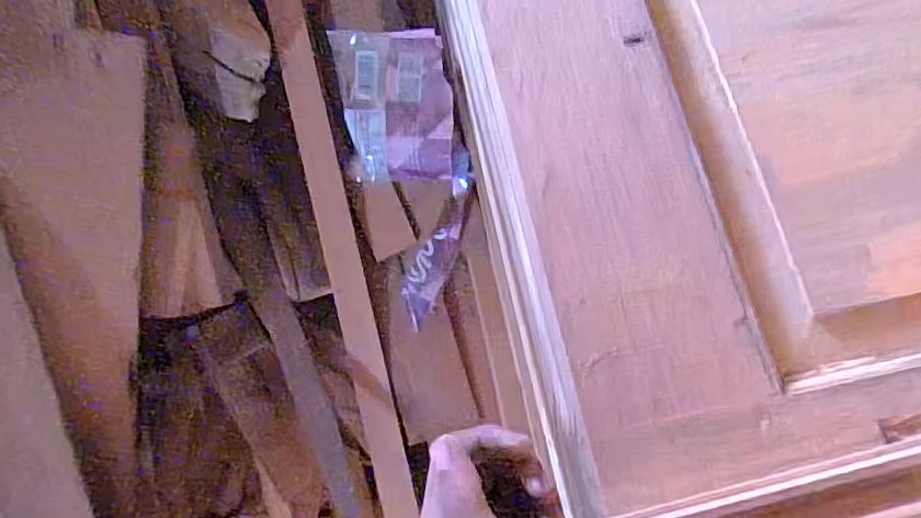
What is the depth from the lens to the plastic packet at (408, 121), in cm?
59.0
